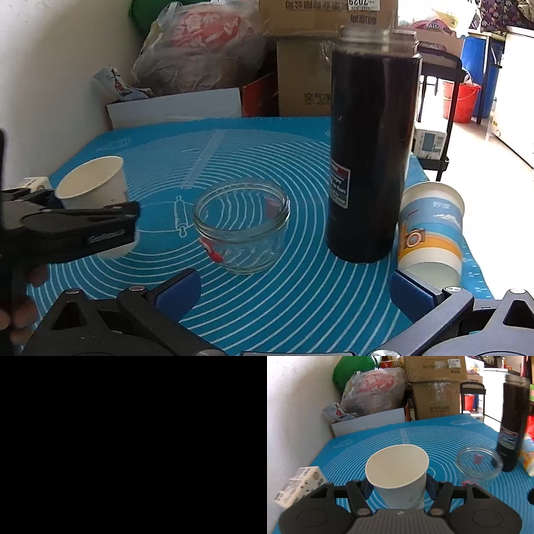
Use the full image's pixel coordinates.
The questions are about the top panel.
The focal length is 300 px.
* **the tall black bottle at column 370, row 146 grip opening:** 2 inches.
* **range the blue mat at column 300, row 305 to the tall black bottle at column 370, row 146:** 5 inches.
